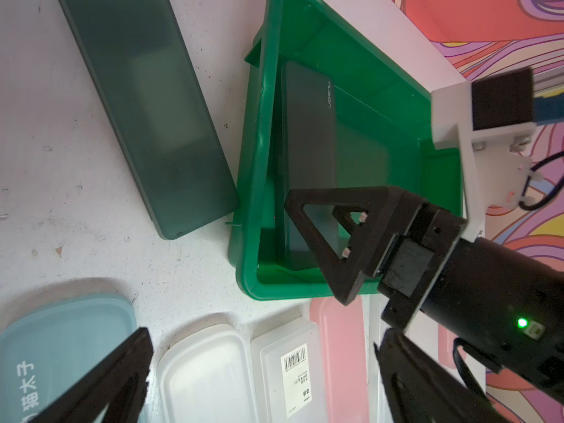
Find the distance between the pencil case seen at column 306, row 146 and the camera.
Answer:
24.2 centimetres
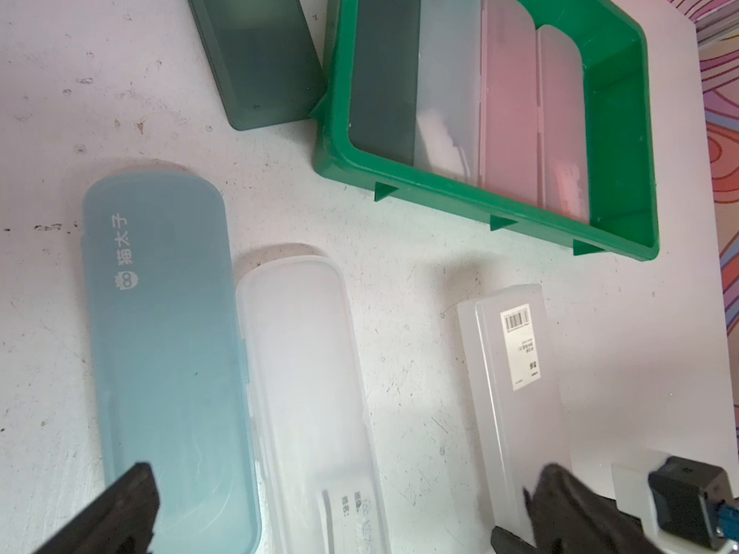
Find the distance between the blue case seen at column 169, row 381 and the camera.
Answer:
20.8 centimetres
